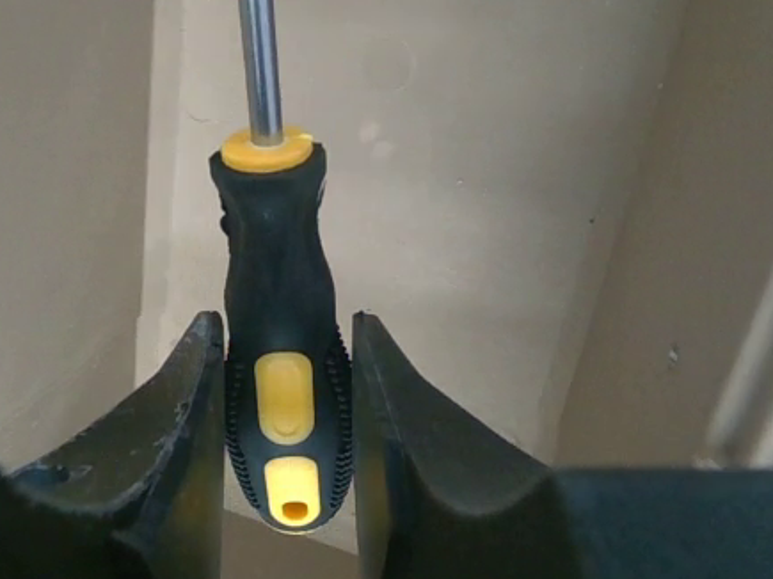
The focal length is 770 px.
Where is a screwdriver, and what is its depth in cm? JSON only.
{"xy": [286, 411], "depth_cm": 12.9}
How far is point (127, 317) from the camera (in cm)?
33.4
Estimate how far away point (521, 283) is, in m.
0.301
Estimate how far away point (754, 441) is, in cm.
12.6
